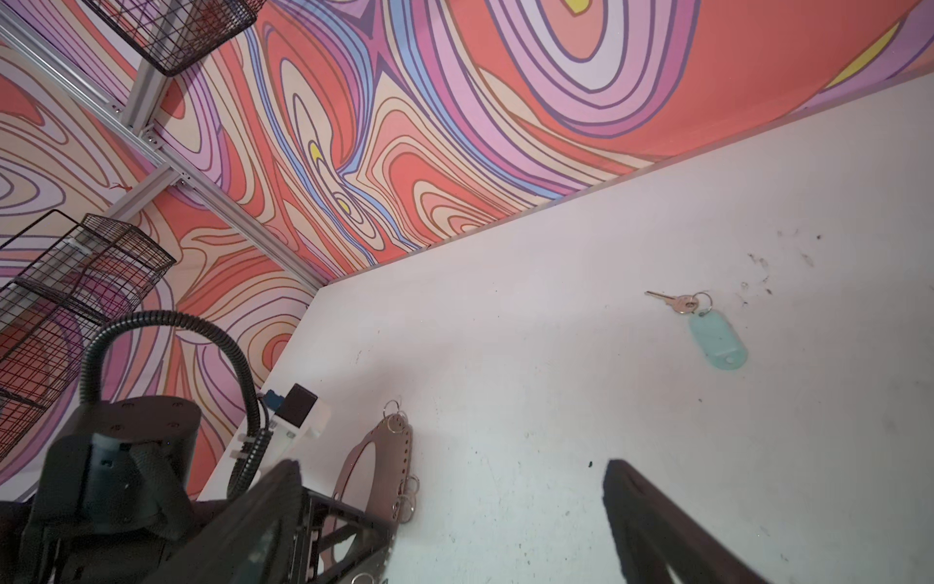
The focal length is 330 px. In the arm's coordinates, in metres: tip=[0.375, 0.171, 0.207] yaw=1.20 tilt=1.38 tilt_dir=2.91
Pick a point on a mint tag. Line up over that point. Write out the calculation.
Mint tag: at (718, 339)
Spot straight below the gripper: below the image
Gap right in the image ~ 0.122 m
Gap up in the image ~ 0.125 m
Image right, in the arm's axes = (cos(yaw), sin(yaw)) = (cos(1.20), sin(1.20)) = (0.362, 0.932)
Image up, in the arm's axes = (-sin(yaw), cos(yaw)) = (-0.932, 0.362)
Move = gap right * image right + gap up * image up = 0.122 * (0.362, 0.932) + 0.125 * (-0.932, 0.362) = (-0.072, 0.159) m
Target = tip + move = (0.375, 0.171) + (-0.072, 0.159) = (0.303, 0.330) m
Length of the move = sqrt((-0.072)**2 + 0.159**2) = 0.175 m
Lined up to begin with (within 0.02 m)? 0.175 >= 0.02, so no
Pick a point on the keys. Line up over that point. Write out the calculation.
Keys: at (677, 302)
Spot straight below the gripper: below the image
Gap right in the image ~ 0.114 m
Gap up in the image ~ 0.168 m
Image right, in the arm's axes = (cos(yaw), sin(yaw)) = (cos(1.20), sin(1.20)) = (0.362, 0.932)
Image up, in the arm's axes = (-sin(yaw), cos(yaw)) = (-0.932, 0.362)
Move = gap right * image right + gap up * image up = 0.114 * (0.362, 0.932) + 0.168 * (-0.932, 0.362) = (-0.115, 0.167) m
Target = tip + move = (0.375, 0.171) + (-0.115, 0.167) = (0.260, 0.338) m
Length of the move = sqrt((-0.115)**2 + 0.167**2) = 0.203 m
Lined up to begin with (within 0.02 m)? 0.203 >= 0.02, so no
